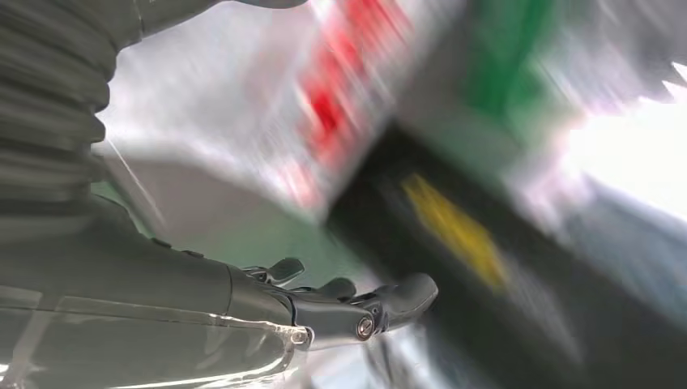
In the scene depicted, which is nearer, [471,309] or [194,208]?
[471,309]

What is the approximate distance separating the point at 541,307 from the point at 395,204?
0.488ft

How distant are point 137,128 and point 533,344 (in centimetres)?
34.9

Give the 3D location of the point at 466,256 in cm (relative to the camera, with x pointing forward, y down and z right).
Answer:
(29.6, 4.9, 10.5)

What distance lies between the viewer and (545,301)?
0.868 feet

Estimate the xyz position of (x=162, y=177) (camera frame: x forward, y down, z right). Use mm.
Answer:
(327, -21, -169)

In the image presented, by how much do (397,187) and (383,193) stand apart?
1.6 centimetres

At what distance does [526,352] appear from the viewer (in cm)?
24.3

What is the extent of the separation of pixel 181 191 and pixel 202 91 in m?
0.106

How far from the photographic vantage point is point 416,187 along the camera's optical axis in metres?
0.354

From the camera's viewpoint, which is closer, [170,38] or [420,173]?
[170,38]

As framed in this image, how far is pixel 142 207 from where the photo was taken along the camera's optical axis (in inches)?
13.24

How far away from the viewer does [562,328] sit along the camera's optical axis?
0.251 metres

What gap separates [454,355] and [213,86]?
0.948ft

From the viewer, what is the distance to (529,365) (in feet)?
0.784

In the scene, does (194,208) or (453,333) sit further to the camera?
(194,208)

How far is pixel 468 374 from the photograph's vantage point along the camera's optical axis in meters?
0.243

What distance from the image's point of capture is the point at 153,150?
0.307 metres

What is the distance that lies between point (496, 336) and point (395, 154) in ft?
0.687

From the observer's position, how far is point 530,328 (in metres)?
0.253

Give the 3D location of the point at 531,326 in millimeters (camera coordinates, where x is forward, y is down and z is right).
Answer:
(254, 93, 139)
